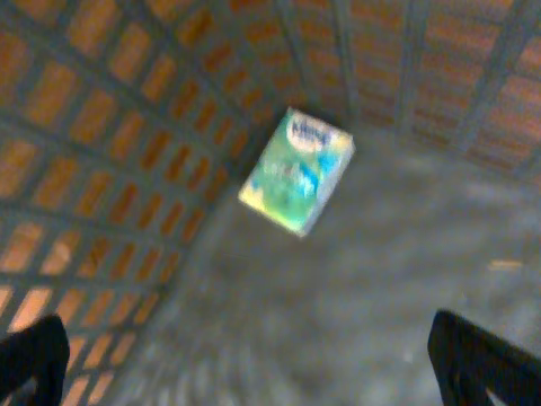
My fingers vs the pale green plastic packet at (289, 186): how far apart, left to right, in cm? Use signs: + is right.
2.8
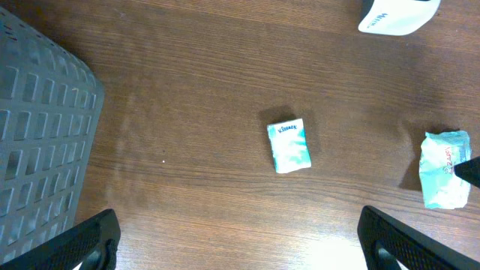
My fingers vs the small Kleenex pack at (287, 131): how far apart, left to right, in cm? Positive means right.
6.9
